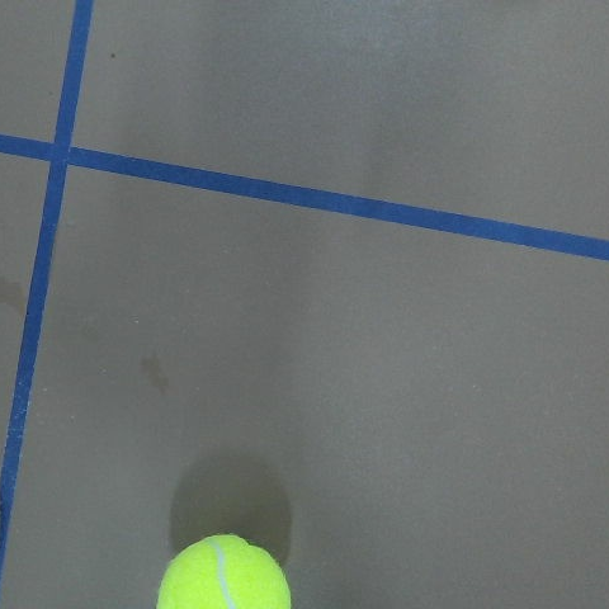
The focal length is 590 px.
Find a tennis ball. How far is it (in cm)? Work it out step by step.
Location: (223, 574)
Edges: (165, 571), (283, 571)
Apparent span = 283 - 165 = 118 px
True span: about 6.2 cm
Depth = focal length * true span / apparent span = 590 * 6.2 / 118 = 31.0 cm
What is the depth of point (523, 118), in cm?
30.4
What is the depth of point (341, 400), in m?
0.328
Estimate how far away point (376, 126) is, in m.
0.312
